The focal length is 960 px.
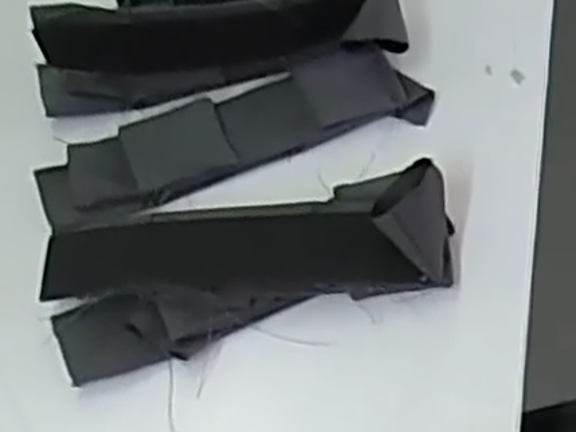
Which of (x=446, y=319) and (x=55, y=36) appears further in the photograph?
(x=55, y=36)

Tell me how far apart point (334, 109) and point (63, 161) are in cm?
15.0

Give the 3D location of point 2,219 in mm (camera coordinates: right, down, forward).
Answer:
(-150, 2, 514)

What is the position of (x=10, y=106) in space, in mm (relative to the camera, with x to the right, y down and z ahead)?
(-160, -63, 571)

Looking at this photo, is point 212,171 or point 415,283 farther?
point 212,171

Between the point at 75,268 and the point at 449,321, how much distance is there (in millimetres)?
183

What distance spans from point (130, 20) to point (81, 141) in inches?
2.86

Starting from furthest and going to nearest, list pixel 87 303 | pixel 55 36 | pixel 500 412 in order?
1. pixel 55 36
2. pixel 87 303
3. pixel 500 412

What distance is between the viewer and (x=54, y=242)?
48.9 cm

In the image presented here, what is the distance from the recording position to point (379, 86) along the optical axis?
0.527 metres

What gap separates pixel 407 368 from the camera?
0.441m

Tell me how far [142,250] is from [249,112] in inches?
4.25

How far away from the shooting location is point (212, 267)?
0.463 metres

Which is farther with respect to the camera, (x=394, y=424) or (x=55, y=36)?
(x=55, y=36)

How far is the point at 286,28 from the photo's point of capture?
0.527 metres

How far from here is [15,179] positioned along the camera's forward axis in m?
0.531

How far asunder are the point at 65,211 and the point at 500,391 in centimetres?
24.1

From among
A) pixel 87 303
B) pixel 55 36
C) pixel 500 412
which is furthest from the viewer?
pixel 55 36

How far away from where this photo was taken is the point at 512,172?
0.498 metres

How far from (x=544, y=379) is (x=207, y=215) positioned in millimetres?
1149

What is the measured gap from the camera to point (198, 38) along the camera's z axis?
53.4 centimetres

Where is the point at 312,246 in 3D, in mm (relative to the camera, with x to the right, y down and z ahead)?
(12, 15, 462)

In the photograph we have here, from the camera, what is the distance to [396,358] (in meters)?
0.443
